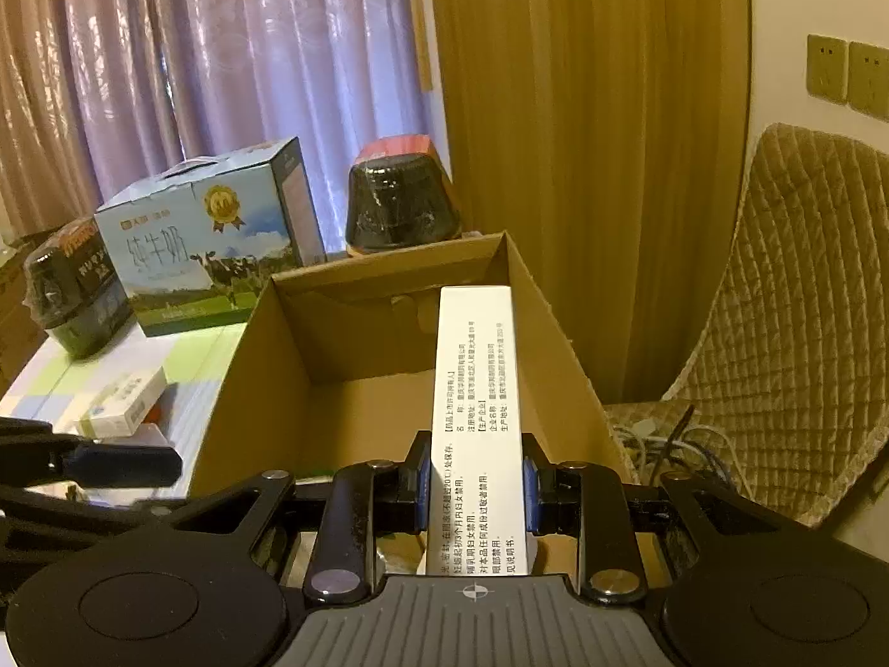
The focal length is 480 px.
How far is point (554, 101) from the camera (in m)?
0.617
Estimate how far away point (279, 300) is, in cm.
39.4
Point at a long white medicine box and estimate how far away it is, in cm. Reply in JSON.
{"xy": [476, 374], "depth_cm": 13.8}
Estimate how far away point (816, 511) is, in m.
0.471
